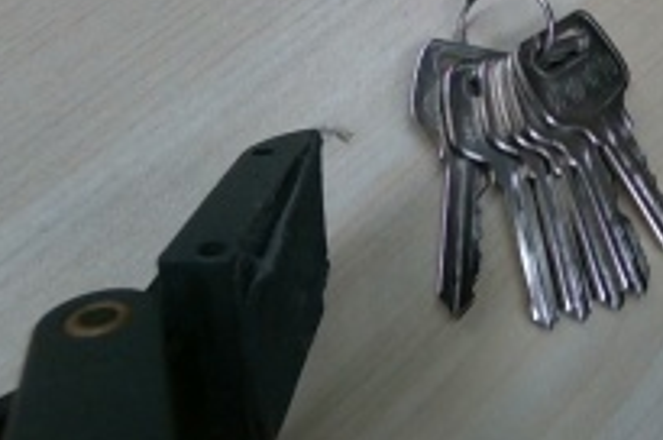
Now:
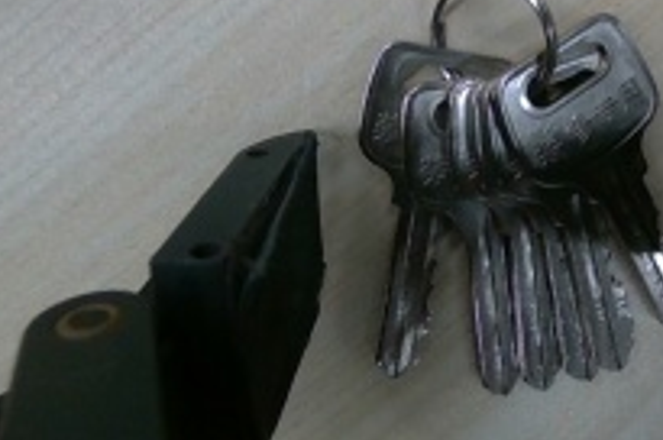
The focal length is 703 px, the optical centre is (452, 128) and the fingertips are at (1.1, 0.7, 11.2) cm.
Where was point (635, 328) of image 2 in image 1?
[646, 257]
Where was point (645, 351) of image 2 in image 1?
[659, 280]
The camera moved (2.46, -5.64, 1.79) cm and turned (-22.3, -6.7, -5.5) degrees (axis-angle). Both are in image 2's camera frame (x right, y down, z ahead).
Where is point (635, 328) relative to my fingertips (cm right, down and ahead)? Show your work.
Same point in image 1: (646, 257)
Lens distortion: small
With the camera's turn undone = (646, 257) rotated by (22.3, 6.7, 5.5) degrees = (738, 3)
Parallax in y = 3 - 328 = -325 px
Pixels from centre = 3 - 128 = -125 px
Depth = (focal length · move down - pixels from centre · move ahead) / parallax = (703 · (-5.64) - (-125) · 1.79) / (-325) = (-3964.92 - (-223.75)) / (-325) = -3741.17 / (-325) = 11.5 cm
Right of the camera = (x - centre x) · depth / focal length = (635 - 452) · 11.5 / 703 = 3.0 cm
Down from the camera = (y - centre y) · depth / focal length = (328 - 128) · 11.5 / 703 = 3.3 cm
Offset = (right, down, depth) - fingertips = (3.0, 3.3, 11.5) - (1.1, 0.7, 11.2) = (1.9, 2.6, 0.3) cm
Between the fingers? no
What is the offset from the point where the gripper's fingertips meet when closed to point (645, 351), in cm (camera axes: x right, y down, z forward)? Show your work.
Same point in image 1: (659, 280)
Lens distortion: small
With the camera's turn undone = (659, 280) rotated by (22.3, 6.7, 5.5) degrees = (746, 27)
Parallax in y = 27 - 351 = -324 px
Pixels from centre = 27 - 128 = -101 px
Depth = (focal length · move down - pixels from centre · move ahead) / parallax = (703 · (-5.64) - (-101) · 1.79) / (-324) = (-3964.92 - (-180.79)) / (-324) = -3784.13 / (-324) = 11.7 cm
Right of the camera = (x - centre x) · depth / focal length = (645 - 452) · 11.7 / 703 = 3.2 cm
Down from the camera = (y - centre y) · depth / focal length = (351 - 128) · 11.7 / 703 = 3.7 cm
Offset = (right, down, depth) - fingertips = (3.2, 3.7, 11.7) - (1.1, 0.7, 11.2) = (2.1, 3.0, 0.5) cm
Between the fingers? no
